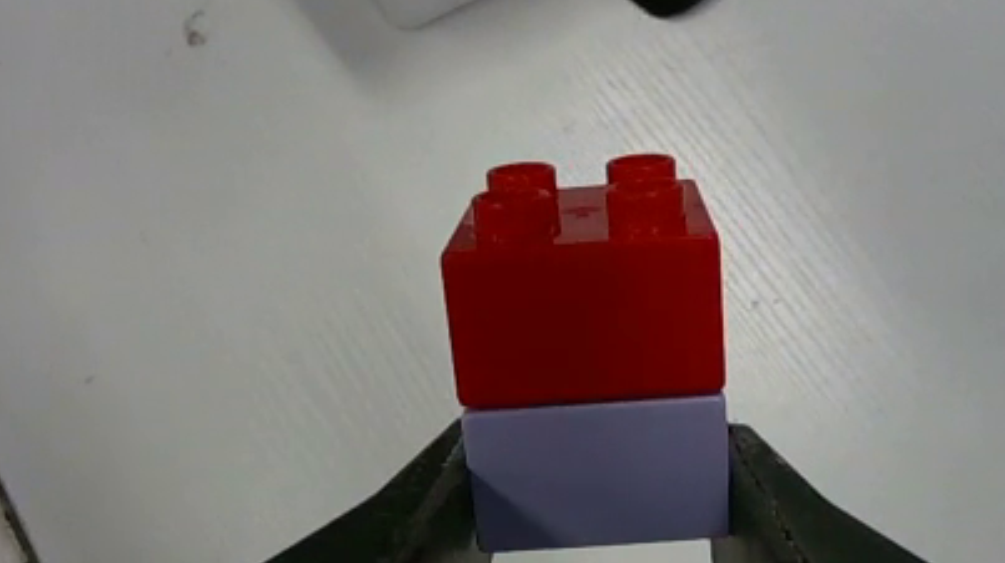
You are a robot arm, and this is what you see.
Q: What's the span of the lilac brick at (622, 472) along its longest direction in inches? Just the number.
A: 1.2
Q: Checking: how far is the lilac brick at (622, 472) from my camera right now in inches? Just the number.
A: 4.6
Q: What's the depth to the red lego at (584, 290) in inches? Just the number.
A: 4.4
